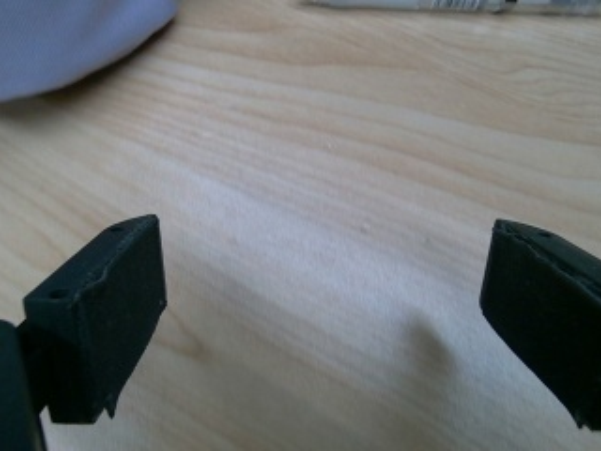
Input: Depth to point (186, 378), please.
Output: Maybe 10.6 centimeters.
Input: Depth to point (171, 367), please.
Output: Maybe 10.7 centimeters.
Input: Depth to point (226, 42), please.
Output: Maybe 16.9 centimeters.
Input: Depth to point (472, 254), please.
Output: Maybe 12.7 centimeters.
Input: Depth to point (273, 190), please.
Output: Maybe 13.5 centimeters.
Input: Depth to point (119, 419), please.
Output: Maybe 10.0 centimeters.
